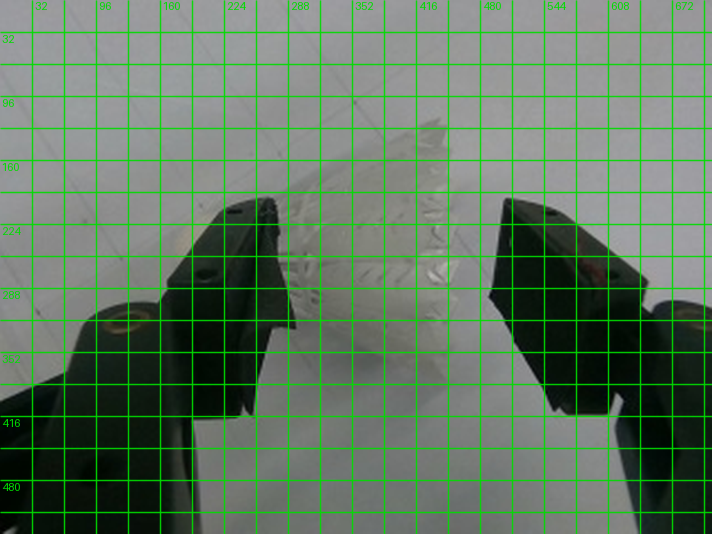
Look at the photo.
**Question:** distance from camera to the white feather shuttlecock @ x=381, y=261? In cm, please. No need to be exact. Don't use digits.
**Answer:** nine centimetres

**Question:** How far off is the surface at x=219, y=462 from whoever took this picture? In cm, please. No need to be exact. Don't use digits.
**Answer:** fourteen centimetres

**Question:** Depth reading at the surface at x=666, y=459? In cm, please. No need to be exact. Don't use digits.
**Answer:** seven centimetres

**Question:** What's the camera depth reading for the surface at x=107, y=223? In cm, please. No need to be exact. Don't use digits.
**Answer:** fifteen centimetres

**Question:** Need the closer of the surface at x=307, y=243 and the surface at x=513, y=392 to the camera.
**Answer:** the surface at x=307, y=243

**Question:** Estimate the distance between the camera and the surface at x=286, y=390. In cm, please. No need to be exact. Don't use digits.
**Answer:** fifteen centimetres

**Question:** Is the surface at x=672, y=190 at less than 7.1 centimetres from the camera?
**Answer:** nope

